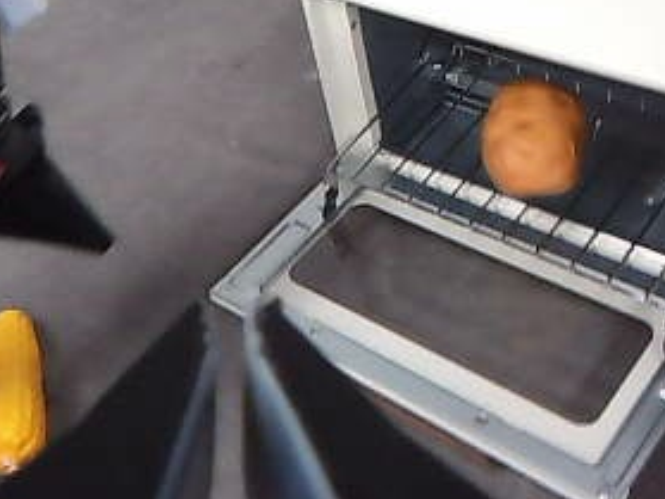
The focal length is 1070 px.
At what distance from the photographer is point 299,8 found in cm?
99.3

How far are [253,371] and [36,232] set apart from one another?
482 millimetres

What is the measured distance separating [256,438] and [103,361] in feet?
2.169

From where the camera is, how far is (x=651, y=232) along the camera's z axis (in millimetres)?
678

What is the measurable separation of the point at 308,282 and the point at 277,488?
674mm

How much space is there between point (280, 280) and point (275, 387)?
663 millimetres

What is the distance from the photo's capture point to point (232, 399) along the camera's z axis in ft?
2.384

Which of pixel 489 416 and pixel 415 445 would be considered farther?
pixel 489 416

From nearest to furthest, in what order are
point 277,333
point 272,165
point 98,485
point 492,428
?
point 98,485 < point 277,333 < point 492,428 < point 272,165

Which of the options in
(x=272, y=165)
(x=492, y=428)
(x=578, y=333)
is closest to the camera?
(x=492, y=428)

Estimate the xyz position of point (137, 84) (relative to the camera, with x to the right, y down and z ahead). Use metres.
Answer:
(-0.177, -0.148, 0.953)

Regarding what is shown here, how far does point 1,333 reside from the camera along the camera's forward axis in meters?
0.741

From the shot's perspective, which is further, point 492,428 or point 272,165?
point 272,165

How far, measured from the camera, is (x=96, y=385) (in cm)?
74.2

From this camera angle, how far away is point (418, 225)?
0.794 meters

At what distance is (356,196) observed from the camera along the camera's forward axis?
80.4 cm

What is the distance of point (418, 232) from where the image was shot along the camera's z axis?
2.606 ft

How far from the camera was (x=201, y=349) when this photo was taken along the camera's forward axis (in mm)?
115

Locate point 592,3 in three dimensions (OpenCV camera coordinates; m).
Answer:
(0.148, -0.140, 0.617)

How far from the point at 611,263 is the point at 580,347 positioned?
0.057 m

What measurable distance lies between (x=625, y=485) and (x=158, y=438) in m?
0.553

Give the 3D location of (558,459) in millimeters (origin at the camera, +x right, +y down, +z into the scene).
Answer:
(128, 118, 650)

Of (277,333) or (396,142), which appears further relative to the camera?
(396,142)
